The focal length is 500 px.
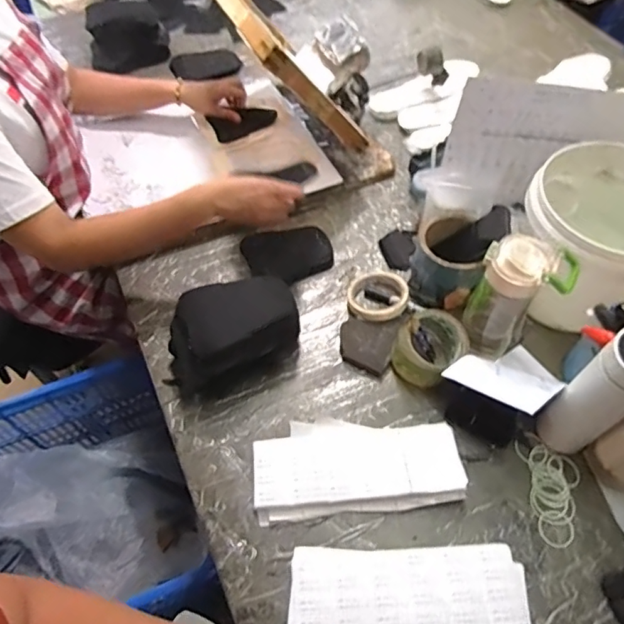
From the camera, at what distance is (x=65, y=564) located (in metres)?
0.84

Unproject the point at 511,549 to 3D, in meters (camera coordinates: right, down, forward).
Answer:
(0.236, 0.281, 0.597)

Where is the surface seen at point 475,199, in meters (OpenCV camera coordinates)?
(0.242, -0.166, 0.746)

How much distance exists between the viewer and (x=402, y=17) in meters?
1.26

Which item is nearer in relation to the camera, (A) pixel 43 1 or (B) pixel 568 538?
(B) pixel 568 538

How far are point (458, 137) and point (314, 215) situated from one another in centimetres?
28.0

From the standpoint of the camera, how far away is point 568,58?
3.652 feet

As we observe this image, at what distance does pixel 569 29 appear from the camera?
118.2cm

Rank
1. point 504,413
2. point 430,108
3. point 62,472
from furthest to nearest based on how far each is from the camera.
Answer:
point 430,108 > point 62,472 > point 504,413

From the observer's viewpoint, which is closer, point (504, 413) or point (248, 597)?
point (248, 597)

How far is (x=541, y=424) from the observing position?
0.66 meters

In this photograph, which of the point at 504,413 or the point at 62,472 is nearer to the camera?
the point at 504,413

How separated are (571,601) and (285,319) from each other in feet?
1.53

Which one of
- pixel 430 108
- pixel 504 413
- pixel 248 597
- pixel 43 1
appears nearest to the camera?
pixel 248 597

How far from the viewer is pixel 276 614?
0.55 m

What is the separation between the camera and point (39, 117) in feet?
2.42

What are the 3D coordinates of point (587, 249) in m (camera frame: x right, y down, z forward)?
(0.338, -0.077, 0.618)

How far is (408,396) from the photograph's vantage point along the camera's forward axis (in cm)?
70.4

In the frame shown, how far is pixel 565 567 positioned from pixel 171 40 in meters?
1.24

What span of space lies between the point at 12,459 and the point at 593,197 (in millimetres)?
989

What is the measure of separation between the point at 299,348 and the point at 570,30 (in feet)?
3.44

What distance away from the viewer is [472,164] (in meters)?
0.77

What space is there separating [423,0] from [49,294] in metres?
1.15
